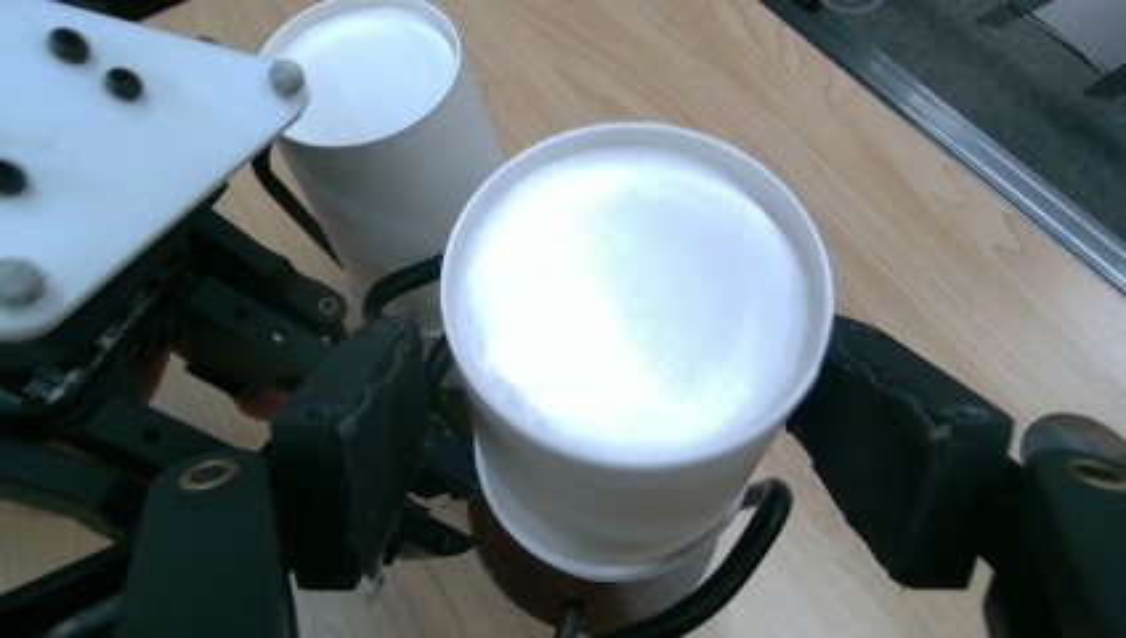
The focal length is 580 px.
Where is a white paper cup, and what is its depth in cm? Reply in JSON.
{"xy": [389, 147], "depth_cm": 14.2}
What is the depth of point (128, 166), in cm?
8.2
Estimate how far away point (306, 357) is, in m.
0.145
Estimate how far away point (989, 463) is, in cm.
6.5
